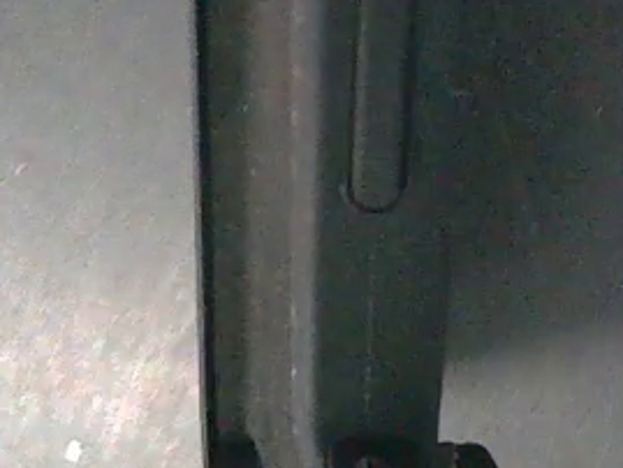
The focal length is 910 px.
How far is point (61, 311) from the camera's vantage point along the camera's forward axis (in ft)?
0.591

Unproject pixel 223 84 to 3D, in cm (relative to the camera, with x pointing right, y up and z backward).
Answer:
(-1.4, 2.4, -14.5)

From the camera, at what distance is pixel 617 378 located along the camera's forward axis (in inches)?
5.71

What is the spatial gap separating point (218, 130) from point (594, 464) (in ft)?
0.275

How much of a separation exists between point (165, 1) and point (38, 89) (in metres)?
0.031

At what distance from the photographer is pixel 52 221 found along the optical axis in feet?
0.568

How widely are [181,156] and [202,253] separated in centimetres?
1.7

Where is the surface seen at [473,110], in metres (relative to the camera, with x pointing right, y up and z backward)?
(0.025, 0.019, -0.138)

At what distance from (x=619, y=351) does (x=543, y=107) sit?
4.2 centimetres

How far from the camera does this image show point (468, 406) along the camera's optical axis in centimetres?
15.5

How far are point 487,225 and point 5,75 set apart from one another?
0.297 ft

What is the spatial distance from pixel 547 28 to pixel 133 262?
8.6 centimetres

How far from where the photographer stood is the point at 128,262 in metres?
0.171

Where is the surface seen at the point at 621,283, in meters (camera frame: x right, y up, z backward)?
(0.048, -0.008, -0.139)

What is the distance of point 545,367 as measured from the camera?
0.488ft

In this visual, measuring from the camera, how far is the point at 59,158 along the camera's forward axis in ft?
0.551

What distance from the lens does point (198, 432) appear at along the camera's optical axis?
0.178m

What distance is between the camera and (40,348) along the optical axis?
0.185 meters
